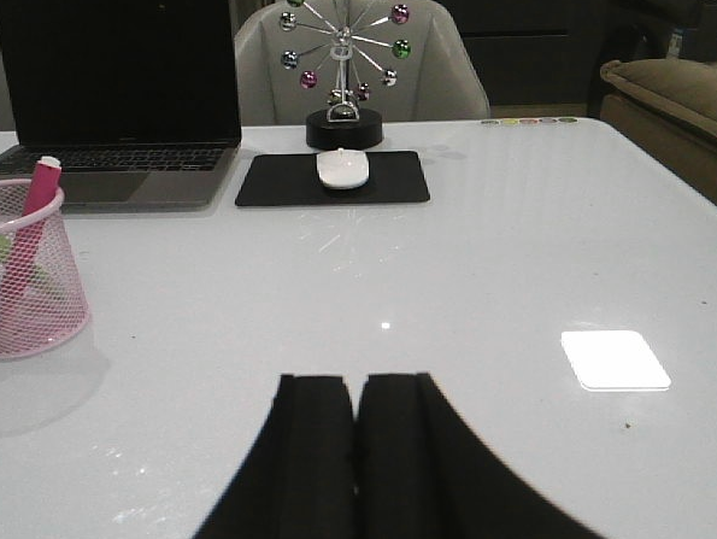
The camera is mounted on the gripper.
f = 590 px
Operator: From this vantage point, how far off is the surface at (697, 64), in cm? No need to be exact.
Robot: About 140 cm from the camera.
Operator: Estimate the distance between the camera and the surface at (76, 12). (Unit: cm) No need to be exact.
Robot: Somewhere near 73 cm.
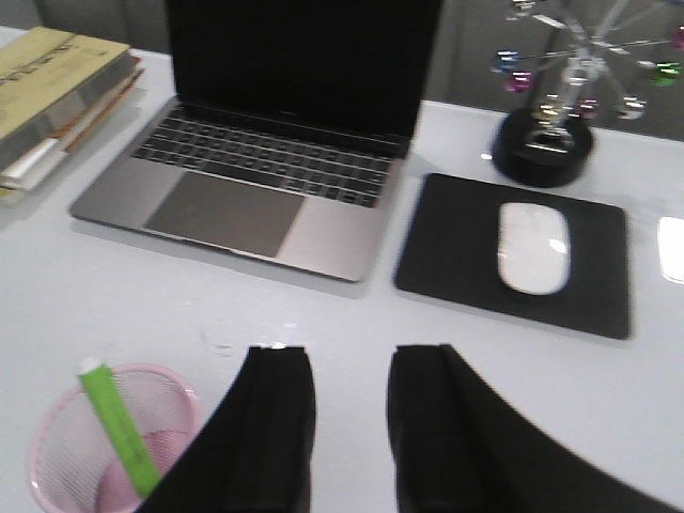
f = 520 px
Operator: From this vantage point, how far off is the surface at (657, 379), in cm? No need to be exact.
Robot: About 42 cm from the camera.
Operator: Estimate the distance between the camera and the surface at (475, 381). (Unit: cm) No need to be exact.
Robot: Somewhere near 9 cm.
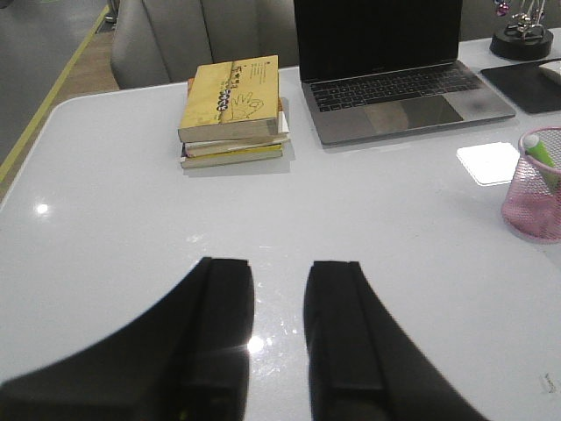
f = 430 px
Operator: From this vantage point, how far off is the surface at (137, 358), in cm? No need to be exact.
Robot: About 7 cm from the camera.
Operator: Estimate the distance between the camera and the surface at (173, 193). (Unit: cm) No need to be exact.
Robot: Somewhere near 61 cm.
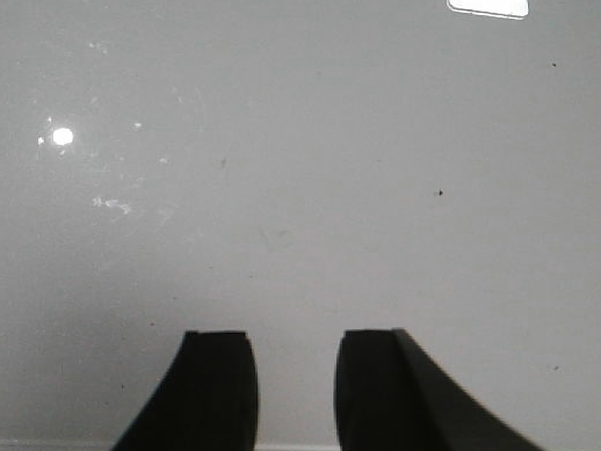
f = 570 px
Operator: From this vantage point, how far off is the surface at (564, 450), in cm? No need to be exact.
Robot: About 34 cm from the camera.
Operator: Estimate the distance between the camera and the surface at (323, 180). (Unit: cm) No need to be exact.
Robot: Somewhere near 39 cm.
